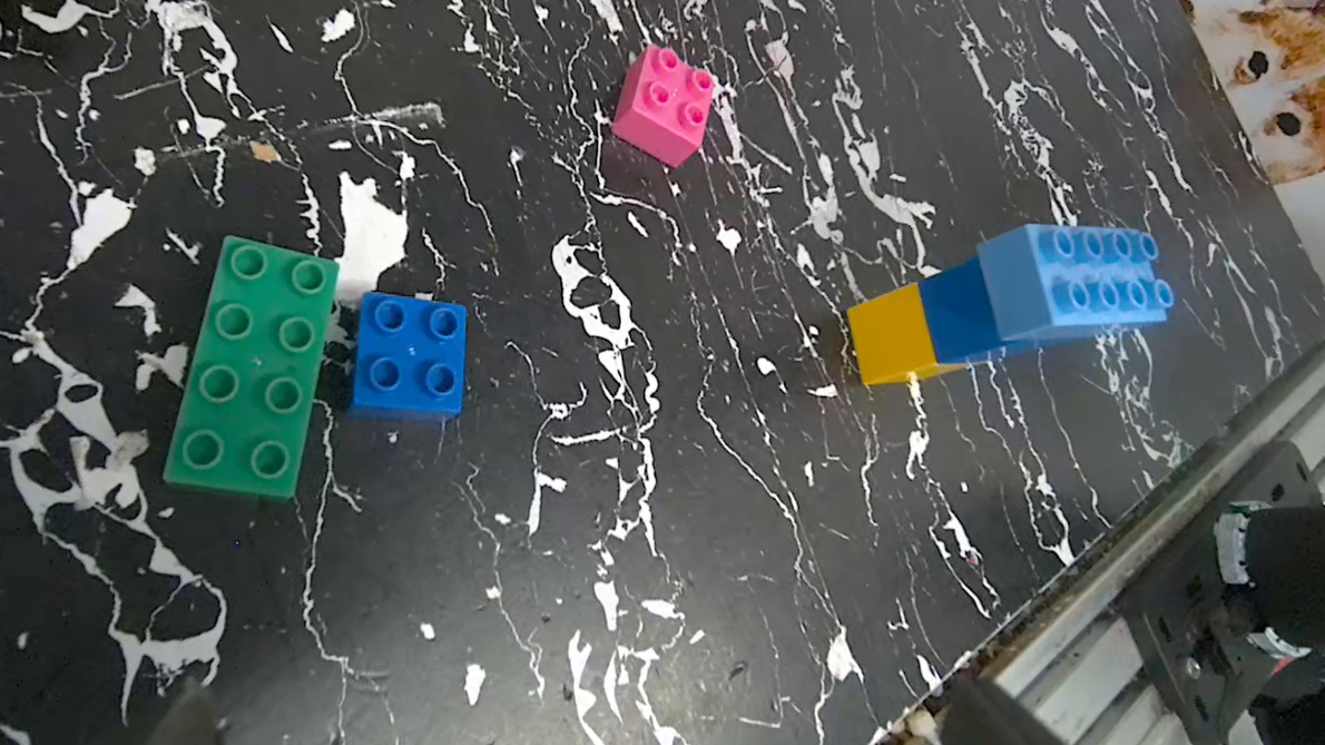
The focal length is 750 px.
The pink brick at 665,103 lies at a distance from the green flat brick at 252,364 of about 7 inches.
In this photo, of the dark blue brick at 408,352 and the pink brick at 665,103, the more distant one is the pink brick.
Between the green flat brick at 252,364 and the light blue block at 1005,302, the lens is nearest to the green flat brick.
